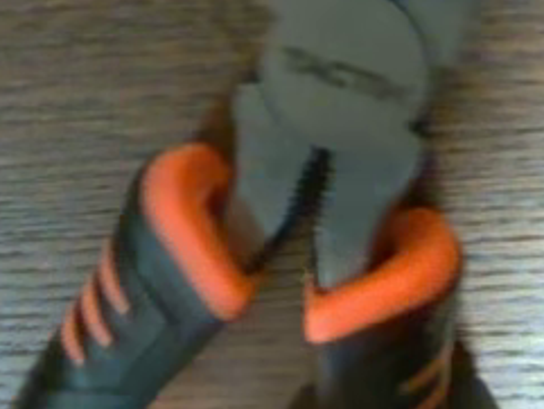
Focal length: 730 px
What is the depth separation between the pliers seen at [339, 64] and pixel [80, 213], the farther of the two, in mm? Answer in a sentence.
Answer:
The depth of pixel [80, 213] minus the depth of the pliers seen at [339, 64] comes out to 23 mm.
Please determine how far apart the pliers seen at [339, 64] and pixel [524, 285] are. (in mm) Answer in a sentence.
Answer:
Pixel [524, 285] lies at a distance from the pliers seen at [339, 64] of about 37 mm.
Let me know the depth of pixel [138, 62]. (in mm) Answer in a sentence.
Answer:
The camera sees pixel [138, 62] at a depth of 87 mm.
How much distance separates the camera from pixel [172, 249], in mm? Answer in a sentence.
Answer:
From where the picture was taken, pixel [172, 249] is about 82 mm away.
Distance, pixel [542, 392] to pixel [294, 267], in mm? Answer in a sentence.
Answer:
Measured point to point, pixel [542, 392] and pixel [294, 267] are 36 mm apart.
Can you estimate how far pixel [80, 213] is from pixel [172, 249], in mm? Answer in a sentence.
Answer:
The actual distance between pixel [172, 249] and pixel [80, 213] is close to 20 mm.
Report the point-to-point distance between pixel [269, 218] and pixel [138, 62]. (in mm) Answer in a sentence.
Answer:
The distance of pixel [269, 218] from pixel [138, 62] is about 24 mm.
